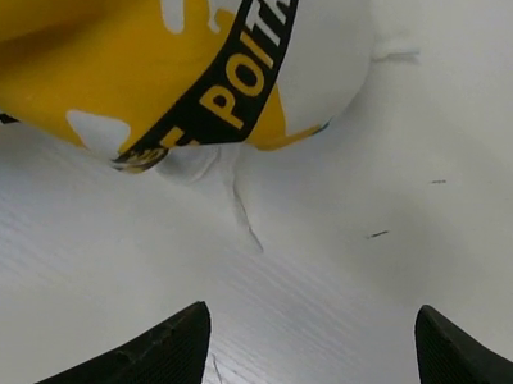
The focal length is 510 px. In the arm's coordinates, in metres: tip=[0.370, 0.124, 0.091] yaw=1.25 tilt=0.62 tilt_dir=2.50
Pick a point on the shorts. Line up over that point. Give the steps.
Shorts: pixel (166, 37)
Where the gripper would land: (279, 245)
Gap right in the image ≈ -0.033 m
Gap up in the image ≈ 0.074 m
Image right, in the arm's axes = (cos(yaw), sin(yaw)) = (cos(1.25), sin(1.25)) = (0.315, 0.949)
Image up, in the arm's axes = (-sin(yaw), cos(yaw)) = (-0.949, 0.315)
Move = gap right * image right + gap up * image up = -0.033 * (0.315, 0.949) + 0.074 * (-0.949, 0.315) = (-0.081, -0.008) m
Target = tip + move = (0.370, 0.124) + (-0.081, -0.008) = (0.289, 0.116) m
Length of the move = sqrt((-0.081)^2 + (-0.008)^2) = 0.081 m
Lined up before the move (within 0.02 m)? 0.081 >= 0.02, so no
